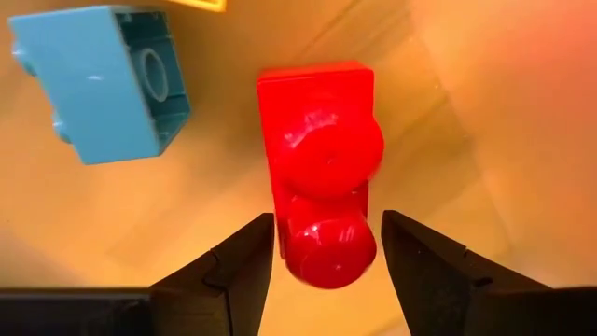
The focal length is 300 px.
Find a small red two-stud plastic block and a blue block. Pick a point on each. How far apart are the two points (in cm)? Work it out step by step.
Small red two-stud plastic block: pixel (322, 132), depth ≈ 7.1 cm
Blue block: pixel (96, 51), depth ≈ 6.0 cm
Difference across the image ≈ 4.8 cm
Depth difference = 7.1 − 6.0 = 1.1 cm
Total distance = √(difference across the image² + depth difference²) = √(4.8² + 1.1²) = 4.9 cm
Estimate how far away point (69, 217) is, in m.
0.118
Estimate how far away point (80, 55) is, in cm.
6.0
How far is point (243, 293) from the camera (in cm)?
7.0
